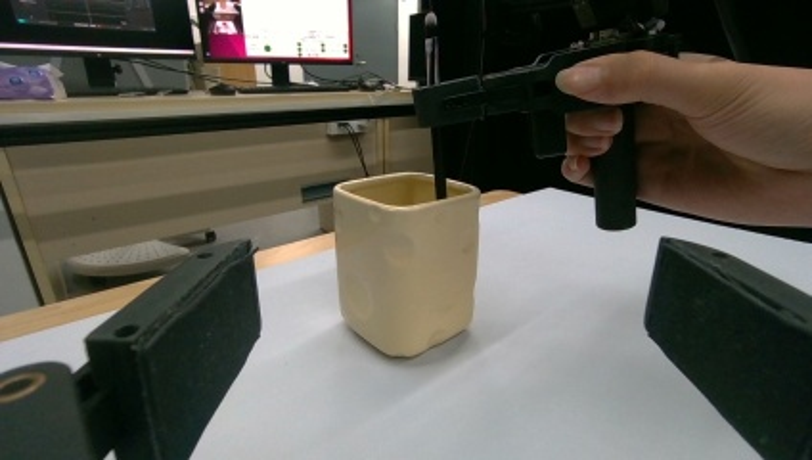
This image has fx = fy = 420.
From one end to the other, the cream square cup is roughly 13.7 cm.
